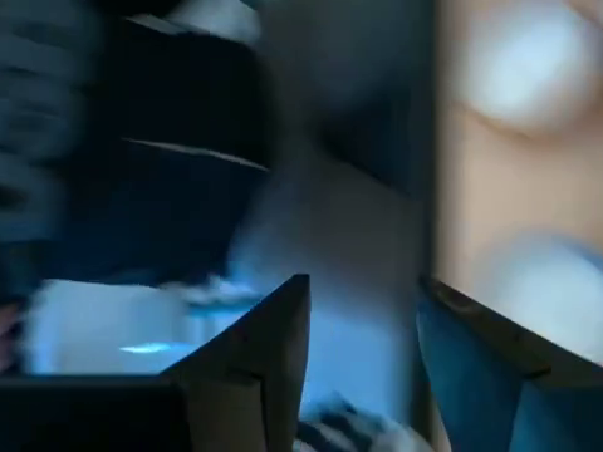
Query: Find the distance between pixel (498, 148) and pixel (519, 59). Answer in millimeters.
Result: Around 51 millimeters, point to point.
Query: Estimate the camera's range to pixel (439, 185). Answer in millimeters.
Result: Estimated at 244 millimeters.
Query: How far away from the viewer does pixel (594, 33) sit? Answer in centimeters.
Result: The depth is 16.1 centimeters.
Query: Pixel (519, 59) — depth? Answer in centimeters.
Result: Depth: 18.3 centimeters.
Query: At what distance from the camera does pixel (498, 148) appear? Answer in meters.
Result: Around 0.220 meters.
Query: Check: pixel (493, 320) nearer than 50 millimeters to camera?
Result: no
